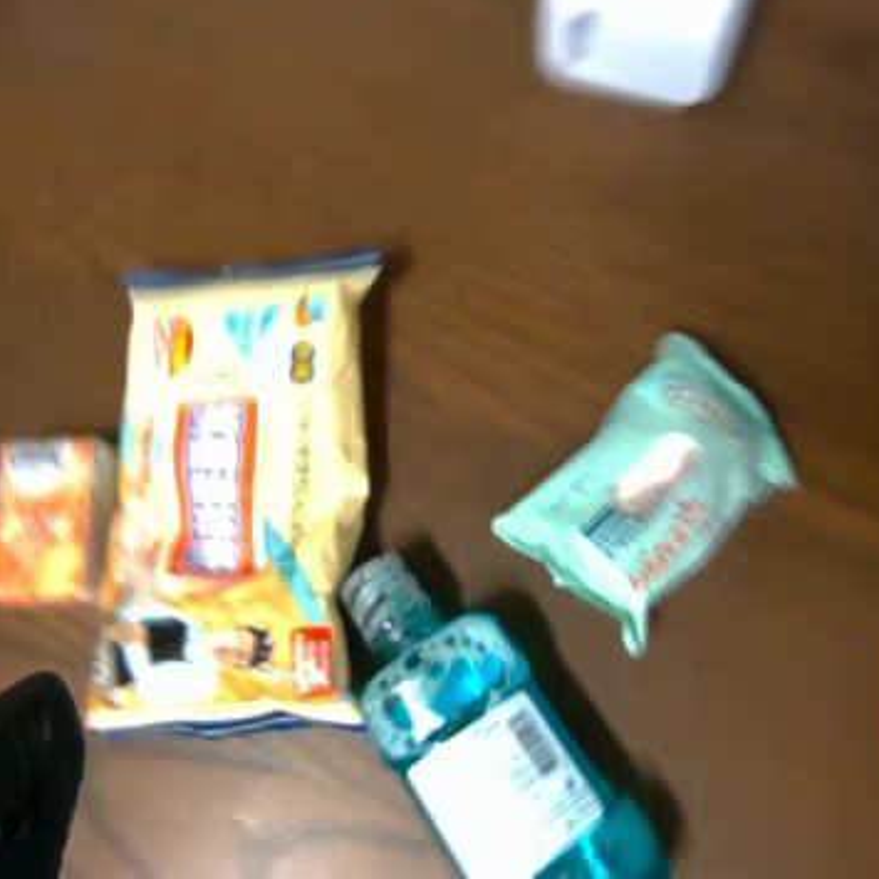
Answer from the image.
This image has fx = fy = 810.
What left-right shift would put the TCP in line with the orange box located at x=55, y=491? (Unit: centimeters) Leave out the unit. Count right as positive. -18.8
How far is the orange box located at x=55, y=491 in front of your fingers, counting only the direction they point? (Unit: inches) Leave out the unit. 9.7
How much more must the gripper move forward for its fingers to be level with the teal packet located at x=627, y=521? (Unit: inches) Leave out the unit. 8.4
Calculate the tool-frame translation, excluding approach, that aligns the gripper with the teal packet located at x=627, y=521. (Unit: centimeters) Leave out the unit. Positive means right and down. 6.6, 10.0
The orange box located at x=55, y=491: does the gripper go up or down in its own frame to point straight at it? down
